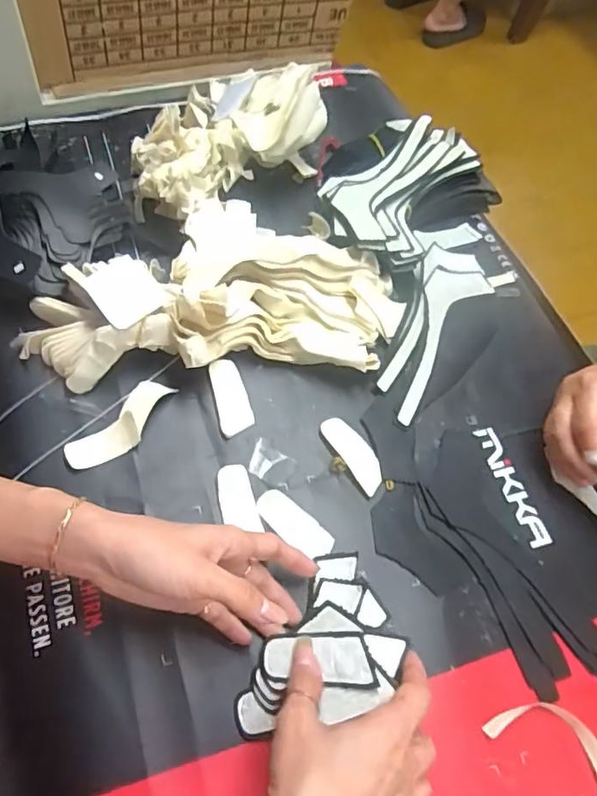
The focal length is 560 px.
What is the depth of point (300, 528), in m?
0.427
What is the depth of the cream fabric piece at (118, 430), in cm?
45.5
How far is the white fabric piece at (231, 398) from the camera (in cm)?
47.1
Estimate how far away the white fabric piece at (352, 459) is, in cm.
45.3
